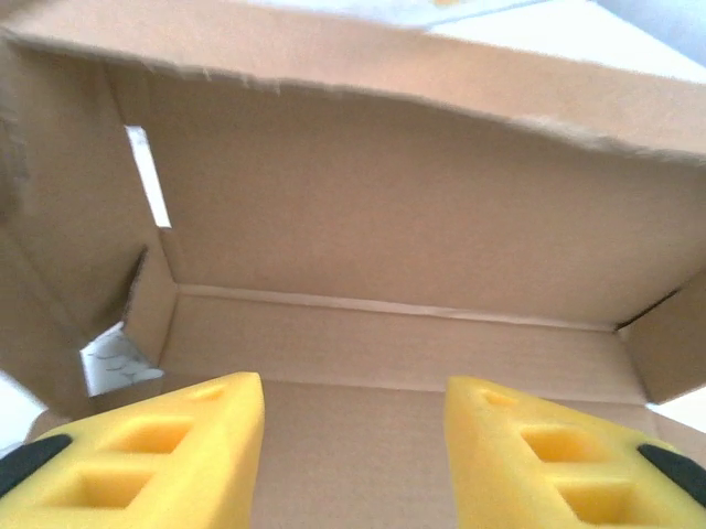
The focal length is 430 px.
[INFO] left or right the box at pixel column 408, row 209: right
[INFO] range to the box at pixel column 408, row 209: 189 millimeters
